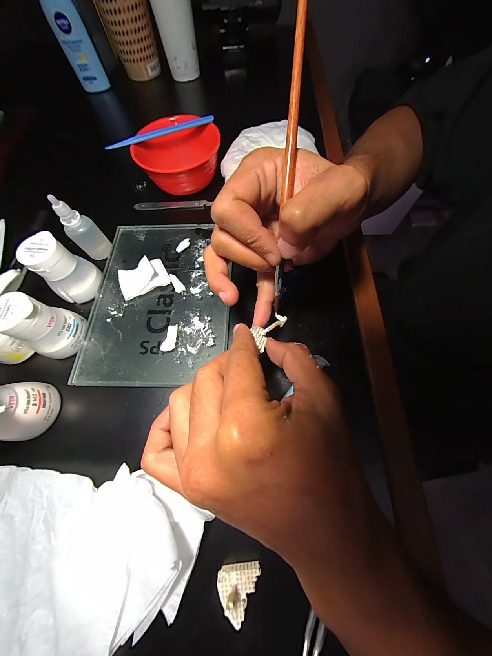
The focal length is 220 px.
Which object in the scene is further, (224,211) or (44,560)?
(44,560)

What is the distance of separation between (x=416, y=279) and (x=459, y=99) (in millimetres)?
192

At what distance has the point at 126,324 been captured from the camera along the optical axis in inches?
9.20

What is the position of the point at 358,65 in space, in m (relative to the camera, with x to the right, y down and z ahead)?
(0.368, -0.858, 0.722)

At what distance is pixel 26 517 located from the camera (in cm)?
16.5

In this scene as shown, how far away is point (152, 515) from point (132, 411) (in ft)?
0.429

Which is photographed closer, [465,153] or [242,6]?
[465,153]

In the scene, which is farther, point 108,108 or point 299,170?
point 108,108

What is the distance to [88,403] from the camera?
24.6 cm

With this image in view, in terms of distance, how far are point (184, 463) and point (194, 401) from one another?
2.8cm

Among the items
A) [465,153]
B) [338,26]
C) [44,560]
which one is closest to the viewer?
[44,560]

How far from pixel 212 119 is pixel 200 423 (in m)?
0.361

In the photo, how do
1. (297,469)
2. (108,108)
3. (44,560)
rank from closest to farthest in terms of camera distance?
(297,469), (44,560), (108,108)

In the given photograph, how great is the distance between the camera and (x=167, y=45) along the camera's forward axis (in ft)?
1.288

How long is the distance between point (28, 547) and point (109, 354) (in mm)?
147

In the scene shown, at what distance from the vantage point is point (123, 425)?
0.805ft

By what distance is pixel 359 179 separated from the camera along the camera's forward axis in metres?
0.117

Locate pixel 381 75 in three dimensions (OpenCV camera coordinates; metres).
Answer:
(0.450, -0.841, 0.735)

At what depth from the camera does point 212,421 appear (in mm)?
103

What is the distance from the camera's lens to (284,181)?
0.439 ft

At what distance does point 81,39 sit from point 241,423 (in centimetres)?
66.1

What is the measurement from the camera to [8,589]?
157 mm

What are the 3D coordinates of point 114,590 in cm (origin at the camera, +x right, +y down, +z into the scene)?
(-8.6, 17.2, 14.5)
